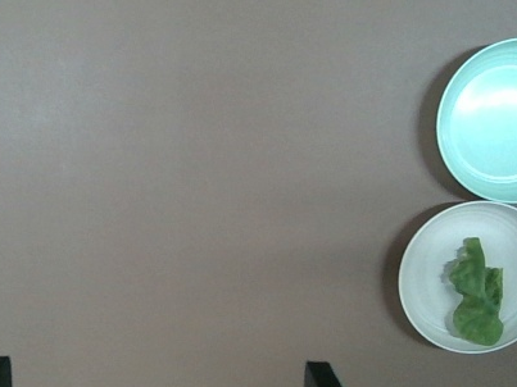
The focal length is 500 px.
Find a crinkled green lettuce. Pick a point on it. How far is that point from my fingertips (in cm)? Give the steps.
Where the fingertips would meet: at (158, 385), depth: about 16.4 cm
Crinkled green lettuce: at (477, 323), depth: about 62.2 cm
Ahead = object depth - fingertip depth = 62.2 - 16.4 = 45.8 cm
Right of the fingertips: about 37.3 cm
Down from the fingertips: about 9.6 cm
Distance = sqrt(ahead^2 + right^2 + down^2) = sqrt(45.8^2 + 37.3^2 + 9.6^2) = 59.8 cm
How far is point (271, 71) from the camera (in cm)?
61.2
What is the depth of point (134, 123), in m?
0.621
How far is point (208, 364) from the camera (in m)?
0.659
